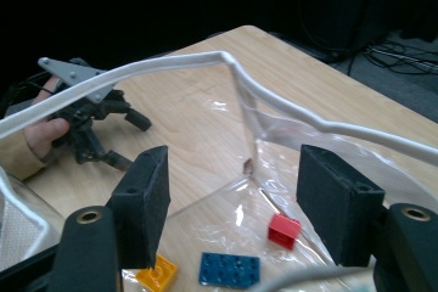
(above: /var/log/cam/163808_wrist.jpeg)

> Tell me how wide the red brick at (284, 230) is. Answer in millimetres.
30 mm
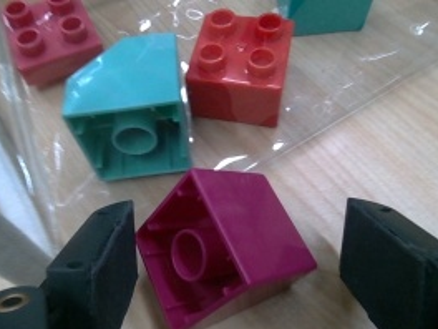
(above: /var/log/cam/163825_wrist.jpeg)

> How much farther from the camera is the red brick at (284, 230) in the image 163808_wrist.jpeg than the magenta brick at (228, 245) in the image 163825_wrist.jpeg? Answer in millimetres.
202 mm
